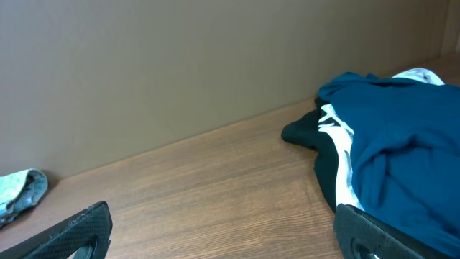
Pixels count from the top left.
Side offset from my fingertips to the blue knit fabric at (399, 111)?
For the blue knit fabric at (399, 111): 26.9cm to the right.
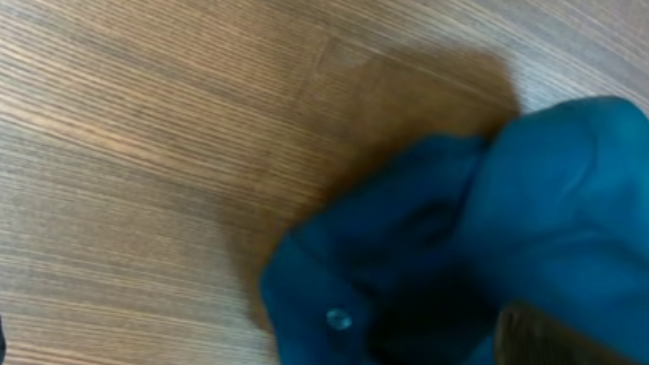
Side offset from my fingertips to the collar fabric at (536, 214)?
For the collar fabric at (536, 214): 13.1cm to the right.
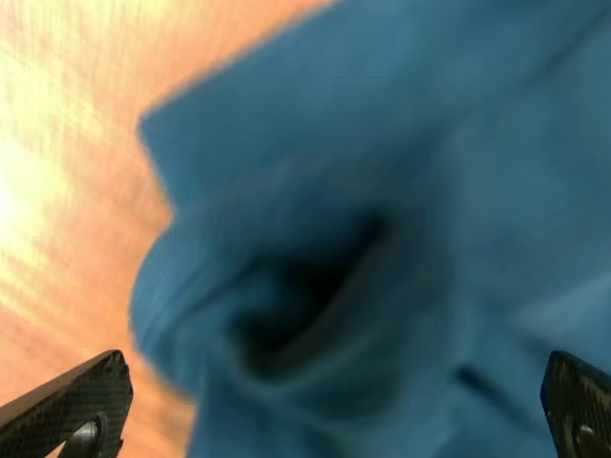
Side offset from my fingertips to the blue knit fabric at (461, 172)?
For the blue knit fabric at (461, 172): 4.6cm to the right.
